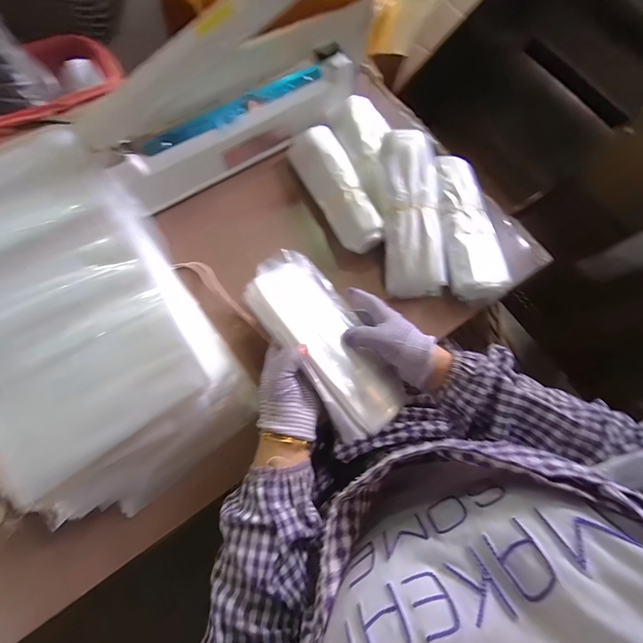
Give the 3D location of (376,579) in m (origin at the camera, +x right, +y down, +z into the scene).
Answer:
(0.033, 0.158, 0.195)

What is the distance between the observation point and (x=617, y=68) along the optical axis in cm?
59.0

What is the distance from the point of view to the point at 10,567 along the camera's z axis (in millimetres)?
347

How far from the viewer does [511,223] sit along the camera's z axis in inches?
19.90

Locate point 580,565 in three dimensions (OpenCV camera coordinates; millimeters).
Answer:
(130, 122, 158)

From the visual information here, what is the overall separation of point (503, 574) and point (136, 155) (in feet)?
1.863

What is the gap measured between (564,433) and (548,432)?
0.041 ft

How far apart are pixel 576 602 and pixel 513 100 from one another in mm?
836

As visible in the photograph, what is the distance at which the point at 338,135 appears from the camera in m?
0.516

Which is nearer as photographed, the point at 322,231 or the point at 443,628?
the point at 443,628

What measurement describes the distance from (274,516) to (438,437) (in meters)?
0.244

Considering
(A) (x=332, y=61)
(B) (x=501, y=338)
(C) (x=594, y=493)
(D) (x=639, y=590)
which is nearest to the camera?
(D) (x=639, y=590)

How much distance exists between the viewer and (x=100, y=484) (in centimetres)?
35.0

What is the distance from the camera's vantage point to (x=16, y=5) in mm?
411

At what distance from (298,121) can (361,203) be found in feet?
0.613

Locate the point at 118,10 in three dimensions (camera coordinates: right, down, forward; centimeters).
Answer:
(-29.2, -44.7, 45.5)

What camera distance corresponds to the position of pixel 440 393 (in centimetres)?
34.3

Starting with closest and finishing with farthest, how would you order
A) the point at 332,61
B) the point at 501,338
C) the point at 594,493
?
the point at 594,493, the point at 332,61, the point at 501,338

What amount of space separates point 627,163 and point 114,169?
76.1 cm

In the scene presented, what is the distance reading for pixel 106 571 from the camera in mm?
369

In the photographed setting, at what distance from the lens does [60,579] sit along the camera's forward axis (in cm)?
35.2

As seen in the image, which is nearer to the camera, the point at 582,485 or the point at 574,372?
the point at 582,485

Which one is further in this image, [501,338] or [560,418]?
[501,338]
